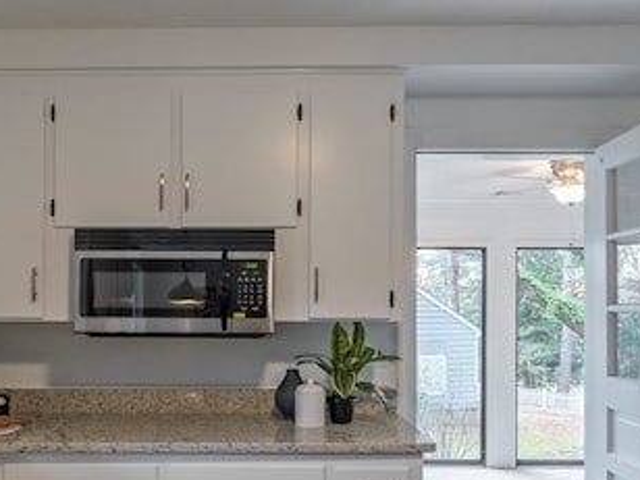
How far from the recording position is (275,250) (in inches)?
103

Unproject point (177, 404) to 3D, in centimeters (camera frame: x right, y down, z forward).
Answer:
(-59, 68, 278)

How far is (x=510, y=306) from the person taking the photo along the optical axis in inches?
238

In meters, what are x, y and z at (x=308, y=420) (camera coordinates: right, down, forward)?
(-0.05, 0.66, 2.50)

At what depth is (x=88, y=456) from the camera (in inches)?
85.6

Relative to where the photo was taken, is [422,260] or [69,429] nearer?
[69,429]

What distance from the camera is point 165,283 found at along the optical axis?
8.20ft

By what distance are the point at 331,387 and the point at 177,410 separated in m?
0.64

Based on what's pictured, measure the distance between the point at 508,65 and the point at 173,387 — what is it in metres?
1.83

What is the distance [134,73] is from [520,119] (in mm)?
1686

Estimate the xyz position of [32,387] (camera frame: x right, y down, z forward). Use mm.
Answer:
(-1222, 626, 2781)

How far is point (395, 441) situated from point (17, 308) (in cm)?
148

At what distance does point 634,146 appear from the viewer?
2736 mm

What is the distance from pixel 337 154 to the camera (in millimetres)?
2655

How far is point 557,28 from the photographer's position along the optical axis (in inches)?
107

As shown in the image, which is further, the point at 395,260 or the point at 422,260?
the point at 422,260

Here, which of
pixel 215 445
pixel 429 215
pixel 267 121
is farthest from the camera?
pixel 429 215

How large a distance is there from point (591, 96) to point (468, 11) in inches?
35.9

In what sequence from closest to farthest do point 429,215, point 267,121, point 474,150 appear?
point 267,121 → point 474,150 → point 429,215

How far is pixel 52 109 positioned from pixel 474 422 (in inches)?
185

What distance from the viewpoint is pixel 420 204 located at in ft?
19.7

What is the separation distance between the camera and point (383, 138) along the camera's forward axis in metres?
2.67

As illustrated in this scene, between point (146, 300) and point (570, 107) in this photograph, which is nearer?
point (146, 300)
